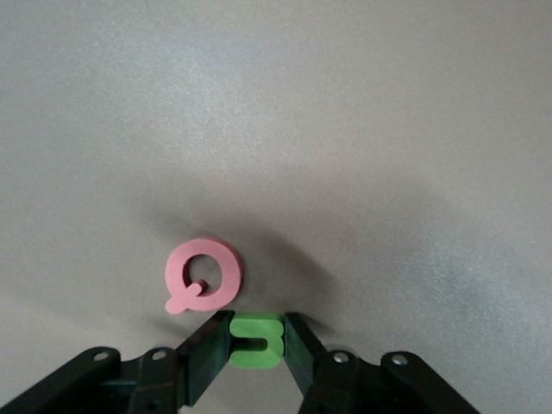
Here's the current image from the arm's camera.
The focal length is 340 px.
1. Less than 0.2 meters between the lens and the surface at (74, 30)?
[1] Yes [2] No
[1]
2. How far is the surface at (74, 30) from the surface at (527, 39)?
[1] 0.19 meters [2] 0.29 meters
[1]
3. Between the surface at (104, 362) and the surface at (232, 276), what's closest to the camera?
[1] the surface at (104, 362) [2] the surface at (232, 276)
[1]
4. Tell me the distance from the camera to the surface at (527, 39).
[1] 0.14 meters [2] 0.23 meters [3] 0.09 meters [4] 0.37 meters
[1]
